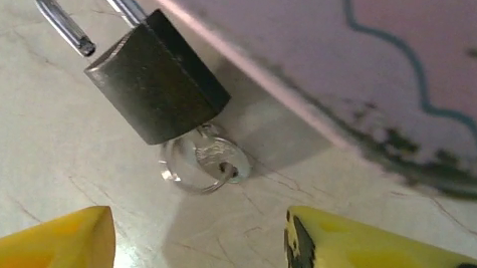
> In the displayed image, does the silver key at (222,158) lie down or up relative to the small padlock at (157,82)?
Down.
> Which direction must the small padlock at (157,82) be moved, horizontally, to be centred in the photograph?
Right.
